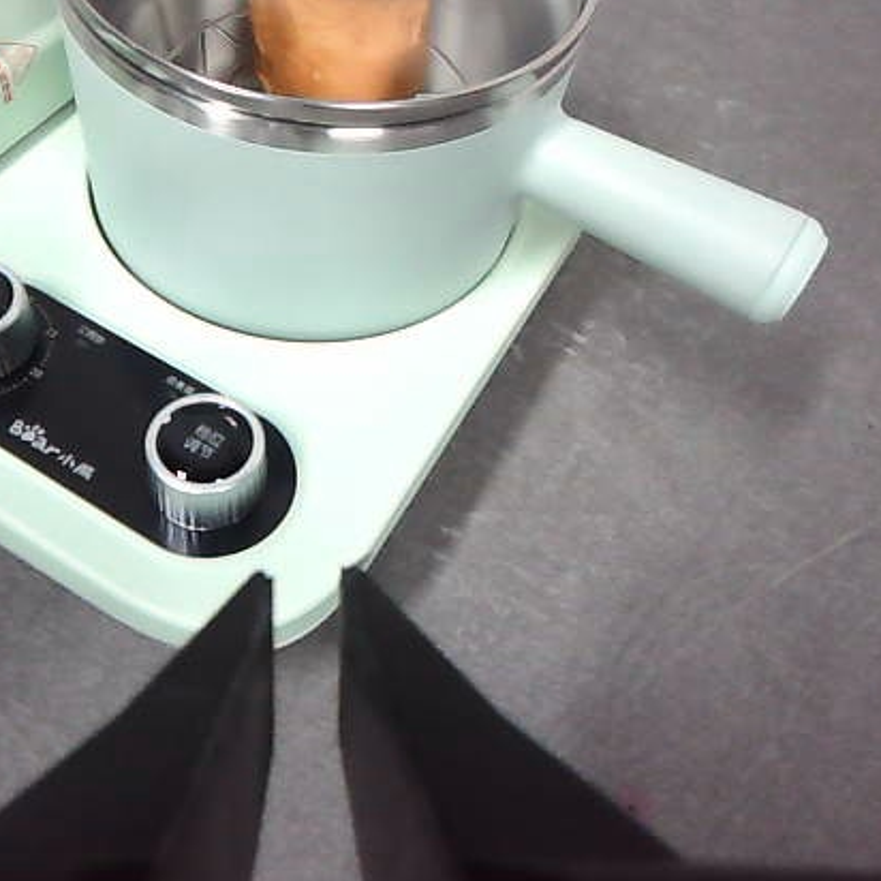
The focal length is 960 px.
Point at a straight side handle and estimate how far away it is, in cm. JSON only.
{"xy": [672, 214], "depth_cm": 26.5}
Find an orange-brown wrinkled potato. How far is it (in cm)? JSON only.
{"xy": [341, 7], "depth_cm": 27.6}
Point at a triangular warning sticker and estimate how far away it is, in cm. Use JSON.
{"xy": [3, 65], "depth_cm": 33.0}
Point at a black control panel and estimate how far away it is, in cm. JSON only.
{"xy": [90, 422], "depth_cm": 28.2}
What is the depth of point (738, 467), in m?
0.353
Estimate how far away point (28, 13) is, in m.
0.340
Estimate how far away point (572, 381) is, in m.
0.372
